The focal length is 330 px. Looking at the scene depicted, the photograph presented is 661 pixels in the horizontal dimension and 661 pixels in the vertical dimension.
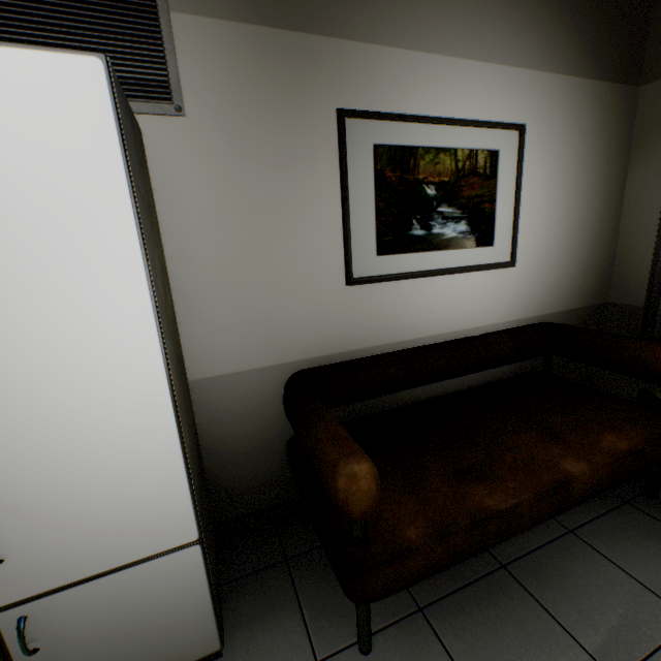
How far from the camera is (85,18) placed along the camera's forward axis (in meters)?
1.27

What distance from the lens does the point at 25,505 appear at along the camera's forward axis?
958mm

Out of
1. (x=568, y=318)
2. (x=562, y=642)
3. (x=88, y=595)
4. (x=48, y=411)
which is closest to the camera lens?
(x=48, y=411)

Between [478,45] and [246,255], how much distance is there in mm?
1804

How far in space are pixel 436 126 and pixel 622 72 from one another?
1662 mm

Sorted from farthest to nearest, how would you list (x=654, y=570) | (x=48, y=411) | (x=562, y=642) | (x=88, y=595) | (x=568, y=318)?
1. (x=568, y=318)
2. (x=654, y=570)
3. (x=562, y=642)
4. (x=88, y=595)
5. (x=48, y=411)

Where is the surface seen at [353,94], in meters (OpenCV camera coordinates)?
(0.12, -1.21, 1.70)

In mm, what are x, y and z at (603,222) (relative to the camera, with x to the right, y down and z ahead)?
(2149, -849, 2600)

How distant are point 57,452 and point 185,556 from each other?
567mm

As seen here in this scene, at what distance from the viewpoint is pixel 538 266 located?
2.44 m

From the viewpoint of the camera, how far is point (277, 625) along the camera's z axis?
1480mm

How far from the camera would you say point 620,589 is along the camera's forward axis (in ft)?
5.03

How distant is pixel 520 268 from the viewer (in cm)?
238

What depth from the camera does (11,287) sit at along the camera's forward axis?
845mm

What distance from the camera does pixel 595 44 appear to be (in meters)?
2.20

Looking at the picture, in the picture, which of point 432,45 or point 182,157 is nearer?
point 182,157

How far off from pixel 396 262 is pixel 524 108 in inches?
51.6

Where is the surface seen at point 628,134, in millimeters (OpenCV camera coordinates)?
(2249, -1477, 2494)

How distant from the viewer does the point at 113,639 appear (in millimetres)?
1140

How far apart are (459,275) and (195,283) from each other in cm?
162

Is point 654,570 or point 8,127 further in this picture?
point 654,570

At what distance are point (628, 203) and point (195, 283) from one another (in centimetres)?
325

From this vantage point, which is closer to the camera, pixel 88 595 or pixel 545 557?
pixel 88 595
